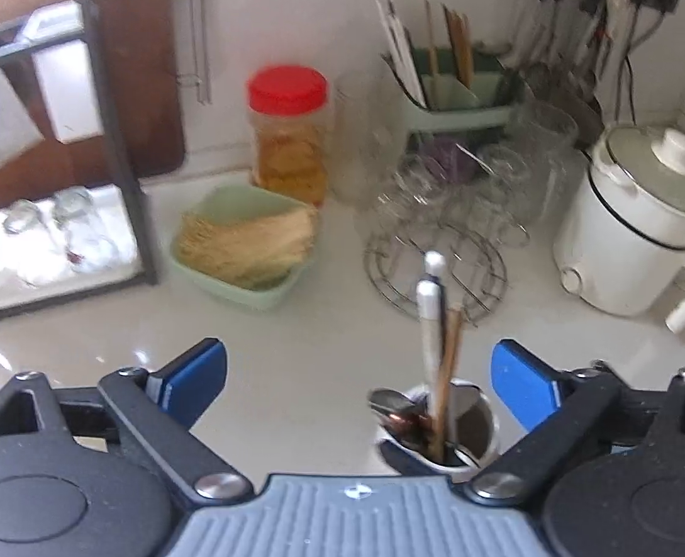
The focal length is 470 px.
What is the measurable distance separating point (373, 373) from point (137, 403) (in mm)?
386

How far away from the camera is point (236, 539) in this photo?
55mm

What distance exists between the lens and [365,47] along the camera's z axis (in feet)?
1.800

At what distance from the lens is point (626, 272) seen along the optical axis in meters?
0.467

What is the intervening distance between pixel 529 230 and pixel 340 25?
0.370 meters

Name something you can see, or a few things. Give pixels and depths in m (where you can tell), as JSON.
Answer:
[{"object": "black shelf rack", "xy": [101, 84], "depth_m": 0.317}, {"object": "white utensil cup", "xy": [449, 466]}, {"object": "green basket", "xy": [241, 243], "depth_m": 0.465}, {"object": "green utensil caddy", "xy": [455, 99], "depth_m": 0.558}, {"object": "white electric pot", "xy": [643, 231], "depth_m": 0.423}, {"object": "red-lidded jar", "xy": [290, 136], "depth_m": 0.505}]

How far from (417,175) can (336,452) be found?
0.279 m

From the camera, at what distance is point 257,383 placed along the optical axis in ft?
1.450

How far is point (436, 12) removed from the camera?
0.537 m

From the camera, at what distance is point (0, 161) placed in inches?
13.52

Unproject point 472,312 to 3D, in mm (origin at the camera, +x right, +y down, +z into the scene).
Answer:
(145, 39, 515)

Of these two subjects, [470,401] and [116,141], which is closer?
[470,401]

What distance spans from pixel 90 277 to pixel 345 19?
1.394 ft

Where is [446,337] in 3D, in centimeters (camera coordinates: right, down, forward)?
(5.2, 3.0, 23.2)

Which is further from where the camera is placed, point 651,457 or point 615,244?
point 615,244

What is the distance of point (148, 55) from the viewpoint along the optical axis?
41.4cm

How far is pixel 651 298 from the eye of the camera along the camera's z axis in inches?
19.40
